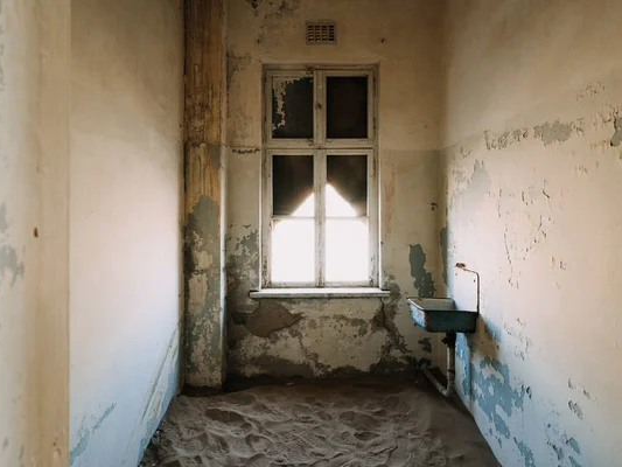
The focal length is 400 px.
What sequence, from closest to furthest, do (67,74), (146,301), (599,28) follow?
(67,74), (599,28), (146,301)

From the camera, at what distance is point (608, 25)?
1.47 metres

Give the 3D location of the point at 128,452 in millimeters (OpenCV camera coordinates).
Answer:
(-954, 1149, 2118)

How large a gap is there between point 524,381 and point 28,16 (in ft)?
7.85

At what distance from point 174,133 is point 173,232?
2.41 ft

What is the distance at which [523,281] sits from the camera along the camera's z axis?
2.09 metres

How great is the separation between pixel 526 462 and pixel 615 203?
1418 millimetres

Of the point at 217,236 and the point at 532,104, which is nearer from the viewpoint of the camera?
the point at 532,104

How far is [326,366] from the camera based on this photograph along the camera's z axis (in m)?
3.53

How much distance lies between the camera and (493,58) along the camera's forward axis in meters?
2.43

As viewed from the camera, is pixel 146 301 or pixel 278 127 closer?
pixel 146 301

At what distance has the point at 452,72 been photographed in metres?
3.20

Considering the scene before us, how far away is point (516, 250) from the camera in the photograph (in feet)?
7.09

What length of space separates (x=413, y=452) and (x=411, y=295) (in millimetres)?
1354

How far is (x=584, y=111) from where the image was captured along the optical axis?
1.61m

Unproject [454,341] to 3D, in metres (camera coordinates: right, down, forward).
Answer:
(1.07, 0.80, 2.95)

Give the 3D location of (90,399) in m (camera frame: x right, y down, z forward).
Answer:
(-0.91, 0.69, 1.67)

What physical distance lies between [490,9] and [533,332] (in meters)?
1.97

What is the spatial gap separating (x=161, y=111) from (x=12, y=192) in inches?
86.4

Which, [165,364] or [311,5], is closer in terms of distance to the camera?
[165,364]

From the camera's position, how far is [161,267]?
2673 millimetres

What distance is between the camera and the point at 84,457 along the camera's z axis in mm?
1629

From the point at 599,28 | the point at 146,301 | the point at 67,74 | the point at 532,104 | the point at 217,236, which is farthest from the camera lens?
the point at 217,236
